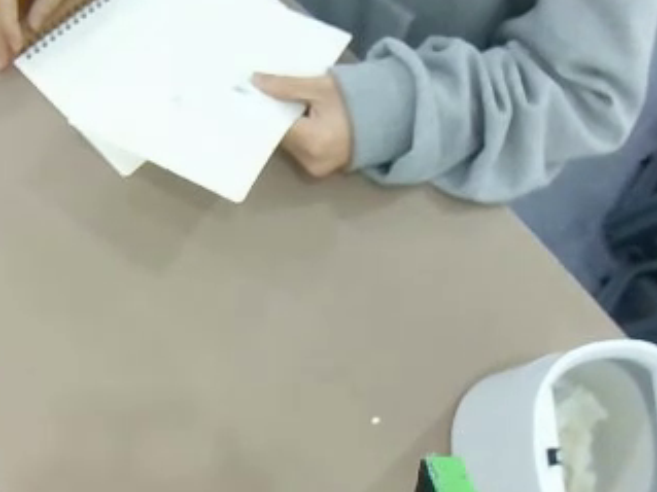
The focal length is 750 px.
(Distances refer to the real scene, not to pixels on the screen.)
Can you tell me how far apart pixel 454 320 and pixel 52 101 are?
0.363 m

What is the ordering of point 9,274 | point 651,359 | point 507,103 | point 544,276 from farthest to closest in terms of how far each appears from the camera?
point 544,276 > point 507,103 > point 9,274 > point 651,359

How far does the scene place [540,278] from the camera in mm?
614

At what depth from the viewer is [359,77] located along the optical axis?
547 mm

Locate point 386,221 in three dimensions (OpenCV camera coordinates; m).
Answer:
(0.046, -0.020, 0.596)

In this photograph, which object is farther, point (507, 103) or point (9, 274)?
point (507, 103)

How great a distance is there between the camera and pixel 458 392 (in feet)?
1.866

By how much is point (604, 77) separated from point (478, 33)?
12.8cm

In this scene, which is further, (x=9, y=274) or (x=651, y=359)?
(x=9, y=274)

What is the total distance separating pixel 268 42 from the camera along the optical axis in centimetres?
62.0

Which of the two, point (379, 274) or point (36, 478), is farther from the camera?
point (379, 274)

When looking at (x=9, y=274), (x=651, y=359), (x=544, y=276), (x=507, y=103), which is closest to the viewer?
(x=651, y=359)

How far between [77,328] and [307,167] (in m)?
0.207

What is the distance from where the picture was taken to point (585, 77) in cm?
56.8

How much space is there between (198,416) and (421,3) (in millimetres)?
399

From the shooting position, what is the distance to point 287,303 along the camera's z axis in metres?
0.558

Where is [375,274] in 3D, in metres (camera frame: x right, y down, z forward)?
(0.037, 0.022, 0.580)

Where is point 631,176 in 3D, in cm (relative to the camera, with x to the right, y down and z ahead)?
(77.7, -18.7, 181.4)

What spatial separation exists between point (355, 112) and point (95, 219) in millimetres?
208

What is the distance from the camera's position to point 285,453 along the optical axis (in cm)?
52.5

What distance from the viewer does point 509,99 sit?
22.24 inches

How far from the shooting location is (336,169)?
1.851 feet

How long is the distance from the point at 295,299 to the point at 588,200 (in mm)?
1382
